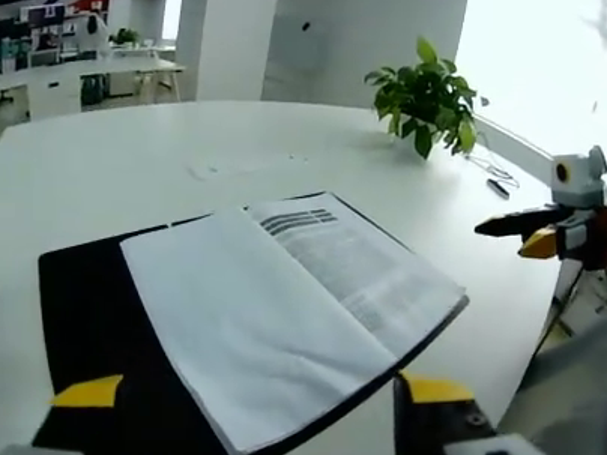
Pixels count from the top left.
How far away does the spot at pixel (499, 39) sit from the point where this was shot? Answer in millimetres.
That's 1801 mm.
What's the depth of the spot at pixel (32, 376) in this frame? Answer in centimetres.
About 17.6 cm.
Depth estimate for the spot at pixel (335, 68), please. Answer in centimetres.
Around 290.7 cm.
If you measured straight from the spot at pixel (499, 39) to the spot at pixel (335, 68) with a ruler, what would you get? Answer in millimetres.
They're about 1658 mm apart.
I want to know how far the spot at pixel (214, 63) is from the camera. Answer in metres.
The camera is 2.541 m from the spot at pixel (214, 63).
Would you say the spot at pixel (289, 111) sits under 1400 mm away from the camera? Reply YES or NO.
YES.
